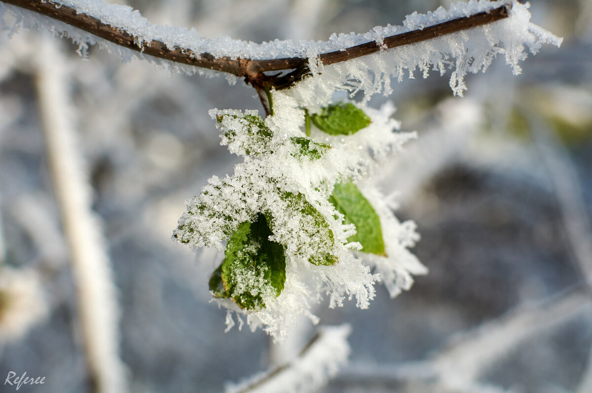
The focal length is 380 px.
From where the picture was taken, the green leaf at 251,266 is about 9.2 cm away.
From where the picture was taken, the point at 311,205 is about 9.0 cm away.
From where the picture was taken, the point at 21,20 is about 9.9 cm away.
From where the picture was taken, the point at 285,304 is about 9.7 cm away.
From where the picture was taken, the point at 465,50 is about 9.3 cm away.
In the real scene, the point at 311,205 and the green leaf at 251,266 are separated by 2.1 cm, point to point.
